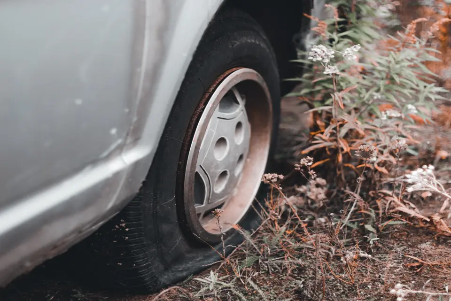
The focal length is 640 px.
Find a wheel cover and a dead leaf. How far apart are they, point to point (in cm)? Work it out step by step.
Wheel cover: at (227, 151), depth ≈ 136.3 cm
Dead leaf: at (411, 212), depth ≈ 135.5 cm
Difference in the image plane ≈ 40.9 cm
Depth difference = 136.3 - 135.5 = 0.8 cm
Straight-line distance = √(difference in the image plane² + depth difference²) = √(40.9² + 0.8²) = 40.9 cm
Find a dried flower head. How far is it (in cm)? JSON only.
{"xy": [422, 179], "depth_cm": 124.5}
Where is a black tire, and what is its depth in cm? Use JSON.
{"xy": [154, 208], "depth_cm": 117.5}
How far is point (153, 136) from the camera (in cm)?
108.3
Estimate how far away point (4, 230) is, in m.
0.931
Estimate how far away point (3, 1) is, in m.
0.878
